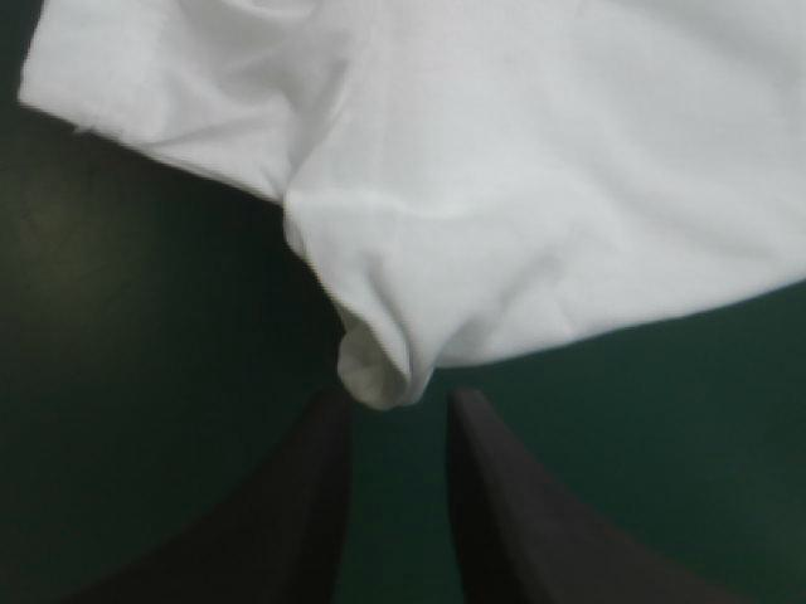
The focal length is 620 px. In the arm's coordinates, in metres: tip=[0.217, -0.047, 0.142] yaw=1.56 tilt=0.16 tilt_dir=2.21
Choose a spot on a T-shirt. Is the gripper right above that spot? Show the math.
T-shirt: pixel (377, 366)
Going straight down, the gripper lands at: (381, 347)
Gap right in the picture ≈ -0.001 m
Gap up in the picture ≈ -0.008 m
Picture right, in the arm's axes = (cos(yaw), sin(yaw)) = (cos(1.56), sin(1.56)) = (0.011, 1.000)
Picture up, in the arm's axes = (-sin(yaw), cos(yaw)) = (-1.000, 0.011)
Move = gap right × picture right + gap up × picture up = -0.001 × (0.011, 1.000) + (-0.008) × (-1.000, 0.011) = (0.008, -0.001) m
Goal = tip + move = (0.217, -0.047) + (0.008, -0.001) = (0.225, -0.048) m
Distance to move = √(0.008² + (-0.001)²) = 0.008 m
Lined up (within 0.02 m)? 0.008 < 0.02, so yes
